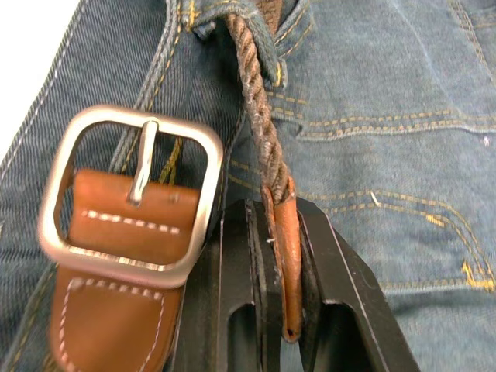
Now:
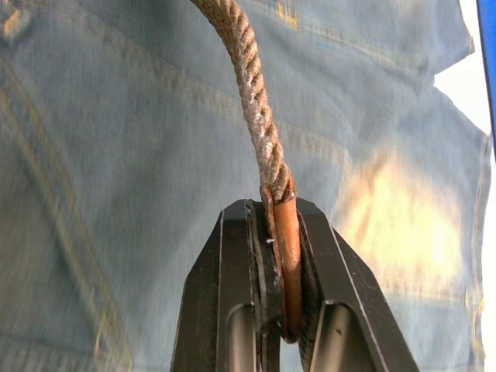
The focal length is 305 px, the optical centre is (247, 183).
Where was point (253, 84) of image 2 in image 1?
moved
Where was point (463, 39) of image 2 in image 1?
out of view
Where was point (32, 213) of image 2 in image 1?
out of view
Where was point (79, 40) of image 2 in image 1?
out of view
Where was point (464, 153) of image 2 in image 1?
out of view
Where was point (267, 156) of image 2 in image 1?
moved
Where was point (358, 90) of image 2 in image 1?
out of view
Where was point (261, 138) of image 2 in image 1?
moved
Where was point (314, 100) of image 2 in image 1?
out of view
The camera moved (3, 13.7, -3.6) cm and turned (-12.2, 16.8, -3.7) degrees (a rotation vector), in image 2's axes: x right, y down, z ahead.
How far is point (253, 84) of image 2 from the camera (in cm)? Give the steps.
Match in image 1: it moved, so can't triangulate
Estimated depth ≈ 8.0 cm
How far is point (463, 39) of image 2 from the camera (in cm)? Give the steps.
Match in image 1: out of view, so can't triangulate
Estimated depth ≈ 36.1 cm
